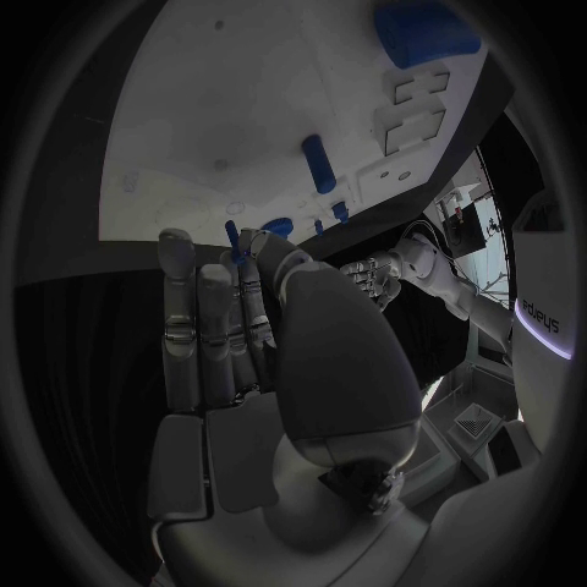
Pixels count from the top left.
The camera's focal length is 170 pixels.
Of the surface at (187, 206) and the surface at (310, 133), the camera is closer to the surface at (310, 133).
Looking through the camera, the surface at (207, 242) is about 23.8 cm away.
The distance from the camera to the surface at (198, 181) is 12.4 cm.
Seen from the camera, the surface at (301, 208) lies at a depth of 25.6 cm.
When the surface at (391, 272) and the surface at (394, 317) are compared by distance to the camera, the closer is the surface at (391, 272).
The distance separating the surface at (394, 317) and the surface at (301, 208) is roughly 119.4 cm.
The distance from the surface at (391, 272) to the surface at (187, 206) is 47.9 cm.
